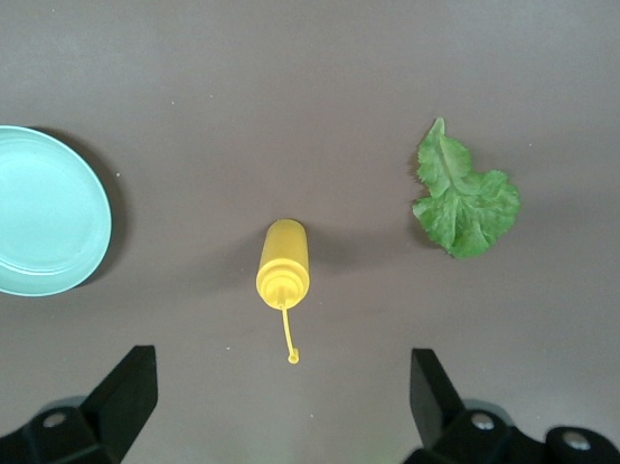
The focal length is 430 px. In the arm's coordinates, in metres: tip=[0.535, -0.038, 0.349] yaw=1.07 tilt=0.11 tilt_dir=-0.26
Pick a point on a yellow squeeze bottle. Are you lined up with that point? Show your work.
Yellow squeeze bottle: pixel (282, 277)
Spot straight below the gripper: (295, 185)
Gap right in the picture ≈ -0.011 m
Gap up in the picture ≈ -0.054 m
Picture right, in the arm's axes = (cos(yaw), sin(yaw)) = (cos(1.07), sin(1.07)) = (0.480, 0.877)
Picture up, in the arm's axes = (-sin(yaw), cos(yaw)) = (-0.877, 0.480)
Move = gap right × picture right + gap up × picture up = -0.011 × (0.480, 0.877) + (-0.054) × (-0.877, 0.480) = (0.042, -0.036) m
New position = tip + move = (0.535, -0.038) + (0.042, -0.036) = (0.577, -0.074) m
Distance to move = √(0.042² + (-0.036)²) = 0.055 m
Lined up (within 0.02 m)? 0.055 ≥ 0.02, so no
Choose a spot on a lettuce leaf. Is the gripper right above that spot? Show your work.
Lettuce leaf: pixel (471, 209)
Spot straight below the gripper: (295, 185)
Gap right in the picture ≈ 0.208 m
Gap up in the picture ≈ -0.031 m
Picture right, in the arm's axes = (cos(yaw), sin(yaw)) = (cos(1.07), sin(1.07)) = (0.480, 0.877)
Picture up, in the arm's axes = (-sin(yaw), cos(yaw)) = (-0.877, 0.480)
Move = gap right × picture right + gap up × picture up = 0.208 × (0.480, 0.877) + (-0.031) × (-0.877, 0.480) = (0.127, 0.168) m
New position = tip + move = (0.535, -0.038) + (0.127, 0.168) = (0.662, 0.130) m
Distance to move = √(0.127² + 0.168²) = 0.211 m
Lined up (within 0.02 m)? 0.211 ≥ 0.02, so no
